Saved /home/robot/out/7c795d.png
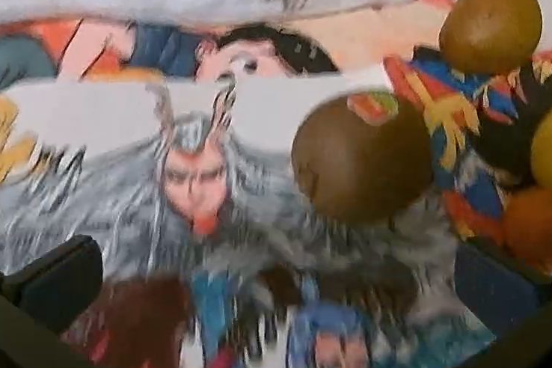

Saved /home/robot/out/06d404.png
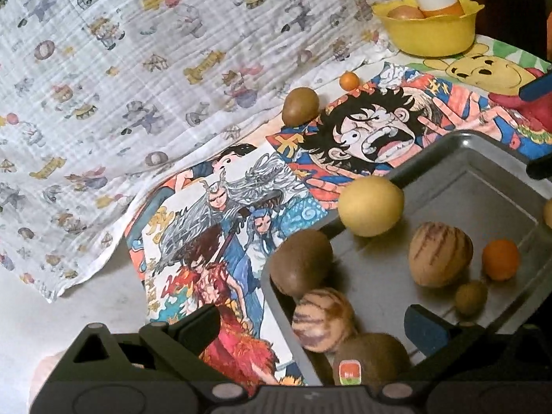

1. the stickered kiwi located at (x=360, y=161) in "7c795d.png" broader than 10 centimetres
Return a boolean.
false
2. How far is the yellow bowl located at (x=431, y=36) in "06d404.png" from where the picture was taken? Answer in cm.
Measured from the camera, the yellow bowl located at (x=431, y=36) in "06d404.png" is 37.7 centimetres away.
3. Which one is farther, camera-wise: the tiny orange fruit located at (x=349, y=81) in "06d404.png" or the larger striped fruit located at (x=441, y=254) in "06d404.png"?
Out of the tiny orange fruit located at (x=349, y=81) in "06d404.png" and the larger striped fruit located at (x=441, y=254) in "06d404.png", the one further from the camera is the tiny orange fruit.
